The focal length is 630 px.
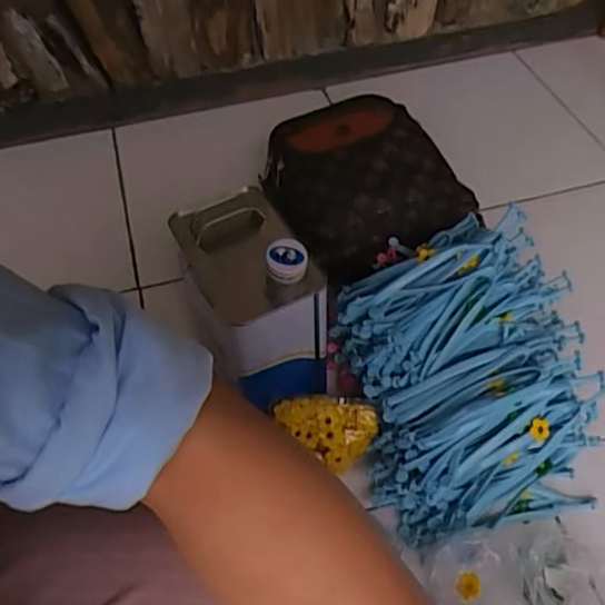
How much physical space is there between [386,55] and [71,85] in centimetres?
54.9

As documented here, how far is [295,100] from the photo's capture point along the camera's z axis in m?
1.089

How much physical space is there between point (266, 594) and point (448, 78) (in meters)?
1.064

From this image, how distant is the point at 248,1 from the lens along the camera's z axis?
3.296ft

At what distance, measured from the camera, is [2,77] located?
0.967 meters

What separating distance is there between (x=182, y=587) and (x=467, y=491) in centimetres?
44.1

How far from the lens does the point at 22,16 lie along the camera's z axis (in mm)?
920

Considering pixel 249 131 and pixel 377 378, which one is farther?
pixel 249 131

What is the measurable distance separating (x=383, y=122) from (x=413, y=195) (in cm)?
12.5

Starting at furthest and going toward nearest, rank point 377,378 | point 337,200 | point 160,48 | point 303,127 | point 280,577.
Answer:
point 160,48, point 303,127, point 337,200, point 377,378, point 280,577

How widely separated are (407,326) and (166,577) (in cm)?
44.7

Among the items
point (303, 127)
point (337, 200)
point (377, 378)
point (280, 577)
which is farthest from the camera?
point (303, 127)

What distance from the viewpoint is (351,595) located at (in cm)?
22.9

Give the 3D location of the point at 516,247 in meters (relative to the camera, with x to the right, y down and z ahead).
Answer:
(0.234, -0.060, 0.685)

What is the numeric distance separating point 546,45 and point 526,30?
66 millimetres

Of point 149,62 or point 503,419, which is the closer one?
point 503,419

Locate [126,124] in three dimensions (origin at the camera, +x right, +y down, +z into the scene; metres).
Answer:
(-0.302, -0.306, 1.071)

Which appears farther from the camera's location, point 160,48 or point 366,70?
point 366,70

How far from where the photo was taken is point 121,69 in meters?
1.006

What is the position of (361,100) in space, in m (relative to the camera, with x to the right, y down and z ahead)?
(0.087, -0.294, 0.911)

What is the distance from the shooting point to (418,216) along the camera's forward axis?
0.792m

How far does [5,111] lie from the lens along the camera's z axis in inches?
39.19

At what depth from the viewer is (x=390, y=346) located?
665 mm
